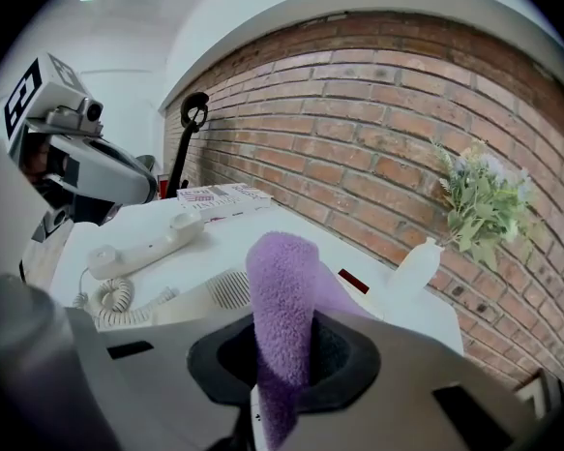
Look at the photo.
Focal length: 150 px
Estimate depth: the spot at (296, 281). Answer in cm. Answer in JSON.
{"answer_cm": 7.0}
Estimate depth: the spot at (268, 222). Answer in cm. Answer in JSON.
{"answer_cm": 39.5}
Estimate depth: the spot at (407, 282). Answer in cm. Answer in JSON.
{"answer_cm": 20.3}
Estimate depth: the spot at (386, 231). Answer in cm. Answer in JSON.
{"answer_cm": 31.0}
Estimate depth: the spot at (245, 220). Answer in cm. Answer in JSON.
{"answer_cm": 37.9}
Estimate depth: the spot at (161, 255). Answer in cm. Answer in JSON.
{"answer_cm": 19.7}
